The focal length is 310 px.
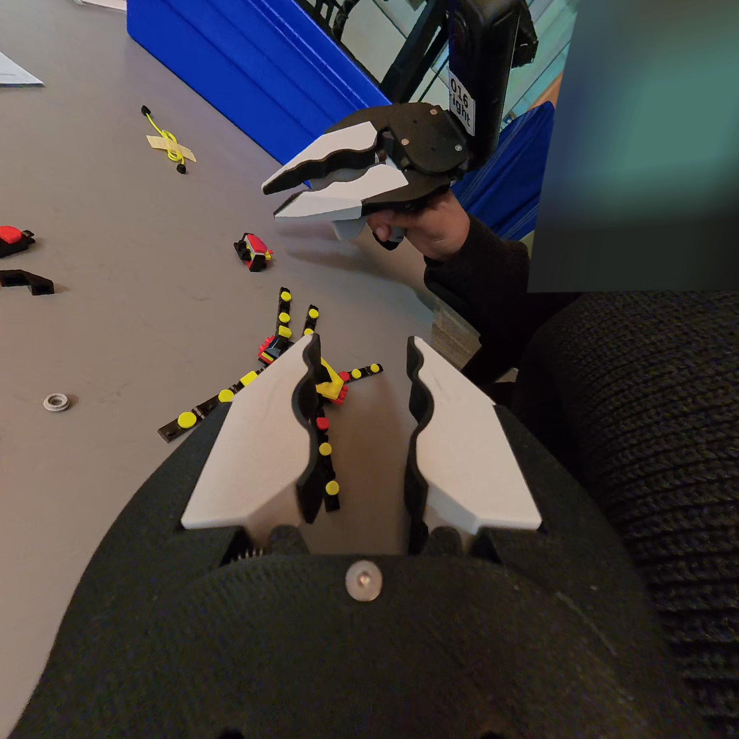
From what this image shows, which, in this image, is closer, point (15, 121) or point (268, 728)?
point (268, 728)

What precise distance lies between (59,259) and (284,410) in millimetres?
176

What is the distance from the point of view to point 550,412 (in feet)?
0.760

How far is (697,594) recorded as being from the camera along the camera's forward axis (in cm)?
11.4

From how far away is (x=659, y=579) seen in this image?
0.130 meters

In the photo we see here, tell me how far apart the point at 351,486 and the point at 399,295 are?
0.824ft

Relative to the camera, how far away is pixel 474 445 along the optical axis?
0.261ft

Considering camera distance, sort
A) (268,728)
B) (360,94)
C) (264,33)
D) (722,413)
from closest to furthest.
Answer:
(268,728)
(722,413)
(264,33)
(360,94)

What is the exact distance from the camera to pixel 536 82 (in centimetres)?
376.0

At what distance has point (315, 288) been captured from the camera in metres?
0.289

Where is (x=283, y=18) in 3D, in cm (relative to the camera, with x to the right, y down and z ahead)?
(-11.7, -47.9, 42.3)

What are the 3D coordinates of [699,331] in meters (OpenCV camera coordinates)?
(0.171, -0.020, 0.161)

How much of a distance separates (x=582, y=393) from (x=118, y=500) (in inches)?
10.22

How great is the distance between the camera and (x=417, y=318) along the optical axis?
382 millimetres

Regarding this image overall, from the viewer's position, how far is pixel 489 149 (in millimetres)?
254

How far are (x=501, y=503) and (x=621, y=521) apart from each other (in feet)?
0.458

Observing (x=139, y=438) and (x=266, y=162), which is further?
(x=266, y=162)
